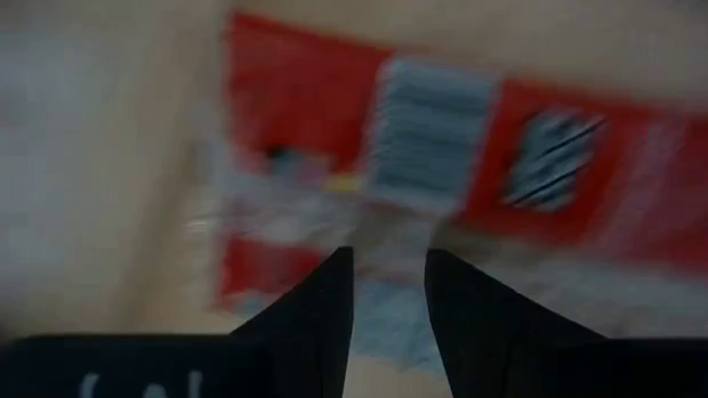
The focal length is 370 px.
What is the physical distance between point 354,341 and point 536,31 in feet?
0.45

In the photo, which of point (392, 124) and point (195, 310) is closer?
point (392, 124)

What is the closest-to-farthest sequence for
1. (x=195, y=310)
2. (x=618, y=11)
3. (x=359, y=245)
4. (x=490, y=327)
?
1. (x=490, y=327)
2. (x=618, y=11)
3. (x=359, y=245)
4. (x=195, y=310)

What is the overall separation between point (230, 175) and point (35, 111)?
85 mm

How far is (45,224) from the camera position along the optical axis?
0.551 feet

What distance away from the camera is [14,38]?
139mm

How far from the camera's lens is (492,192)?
12.8 cm

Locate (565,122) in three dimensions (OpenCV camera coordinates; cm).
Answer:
(6.8, -2.4, 11.7)

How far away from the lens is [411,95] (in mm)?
117

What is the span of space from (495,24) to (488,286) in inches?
3.20

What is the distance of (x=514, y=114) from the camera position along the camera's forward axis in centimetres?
11.8

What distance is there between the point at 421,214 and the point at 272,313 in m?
0.08

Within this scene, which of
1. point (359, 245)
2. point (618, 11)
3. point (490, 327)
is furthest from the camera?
point (359, 245)

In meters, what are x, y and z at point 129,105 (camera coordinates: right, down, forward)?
(-0.086, -0.036, 0.141)

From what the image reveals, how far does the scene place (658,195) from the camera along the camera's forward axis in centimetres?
12.0

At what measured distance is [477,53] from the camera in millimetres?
115

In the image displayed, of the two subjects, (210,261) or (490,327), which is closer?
(490,327)

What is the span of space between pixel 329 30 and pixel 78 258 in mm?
155

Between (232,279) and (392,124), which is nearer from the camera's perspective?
(392,124)

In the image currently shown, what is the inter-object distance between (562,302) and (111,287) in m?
0.20

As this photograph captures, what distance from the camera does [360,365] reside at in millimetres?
168

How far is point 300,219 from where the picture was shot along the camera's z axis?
140mm

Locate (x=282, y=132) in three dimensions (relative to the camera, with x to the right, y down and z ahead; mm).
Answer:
(-25, -23, 129)
